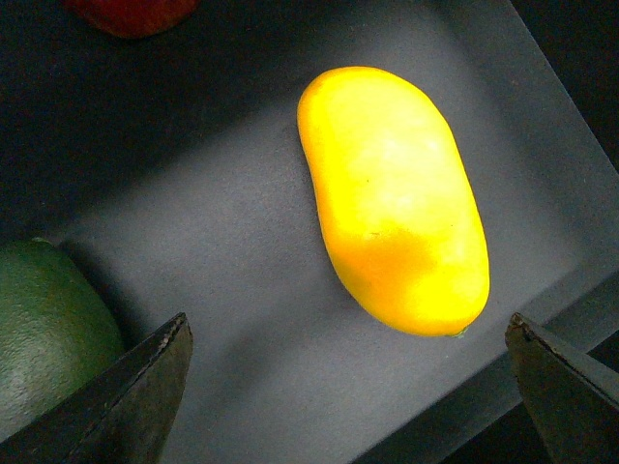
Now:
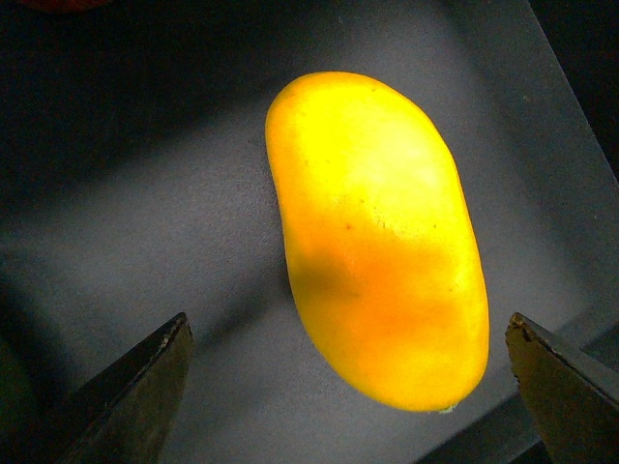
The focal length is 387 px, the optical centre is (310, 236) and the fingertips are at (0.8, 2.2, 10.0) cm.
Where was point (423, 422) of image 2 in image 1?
[440, 364]
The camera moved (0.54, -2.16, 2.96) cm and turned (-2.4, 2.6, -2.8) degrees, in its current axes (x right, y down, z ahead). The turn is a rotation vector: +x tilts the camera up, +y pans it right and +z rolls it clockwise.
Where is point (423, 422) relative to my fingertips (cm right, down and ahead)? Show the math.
Match in image 1: (440, 364)
Lens distortion: small
Corrected for the turn = (440, 364) rotated by (2.4, -2.6, 2.8) degrees = (413, 350)
Disparity in y = 350 - 422 = -72 px
Pixels from centre = 350 - 236 = 114 px
Depth = (focal length * move down - pixels from centre * move ahead) / disparity = (387 * (-2.16) - 114 * 2.96) / (-72) = (-835.92 - 337.44) / (-72) = -1173.36 / (-72) = 16.3 cm
Right of the camera = (x - centre x) * depth / focal length = (423 - 310) * 16.3 / 387 = 4.8 cm
Down from the camera = (y - centre y) * depth / focal length = (422 - 236) * 16.3 / 387 = 7.8 cm
From the fingertips = (right, down, depth) - fingertips = (4.8, 7.8, 16.3) - (0.8, 2.2, 10.0) = (4.0, 5.6, 6.3) cm
If I closed now, would that point be between the fingertips? no
